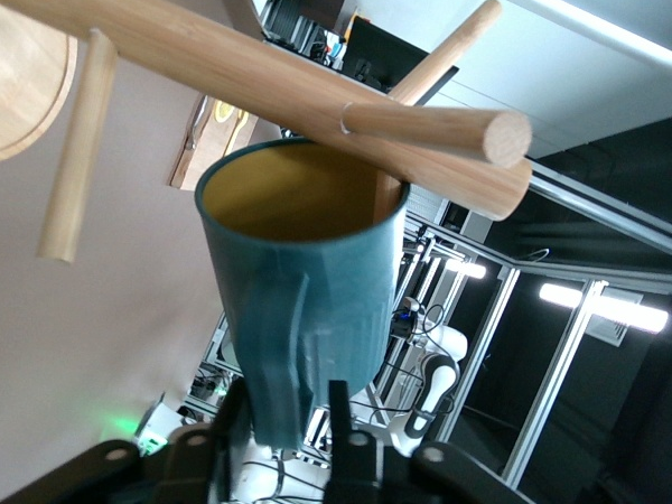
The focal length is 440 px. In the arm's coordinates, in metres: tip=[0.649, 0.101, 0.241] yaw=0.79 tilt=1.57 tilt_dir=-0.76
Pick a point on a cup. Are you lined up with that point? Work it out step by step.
Cup: pixel (305, 262)
Spot straight below the gripper: left of the image
Gap right in the image ≈ 0.057 m
Gap up in the image ≈ 0.039 m
Image right, in the arm's axes = (cos(yaw), sin(yaw)) = (cos(0.79), sin(0.79)) = (0.704, 0.710)
Image up, in the arm's axes = (-sin(yaw), cos(yaw)) = (-0.710, 0.704)
Move = gap right × image right + gap up × image up = 0.057 × (0.704, 0.710) + 0.039 × (-0.710, 0.704) = (0.012, 0.068) m
Target = tip + move = (0.649, 0.101) + (0.012, 0.068) = (0.661, 0.169) m
Distance to move = √(0.012² + 0.068²) = 0.069 m
Lined up (within 0.02 m)? 0.069 ≥ 0.02, so no
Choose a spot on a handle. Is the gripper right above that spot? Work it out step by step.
Handle: pixel (68, 198)
Spot straight below the gripper: left of the image
Gap right in the image ≈ 0.047 m
Gap up in the image ≈ 0.031 m
Image right, in the arm's axes = (cos(yaw), sin(yaw)) = (cos(0.79), sin(0.79)) = (0.704, 0.710)
Image up, in the arm's axes = (-sin(yaw), cos(yaw)) = (-0.710, 0.704)
Move = gap right × image right + gap up × image up = 0.047 × (0.704, 0.710) + 0.031 × (-0.710, 0.704) = (0.011, 0.055) m
Target = tip + move = (0.649, 0.101) + (0.011, 0.055) = (0.660, 0.156) m
Distance to move = √(0.011² + 0.055²) = 0.056 m
Lined up (within 0.02 m)? 0.056 ≥ 0.02, so no
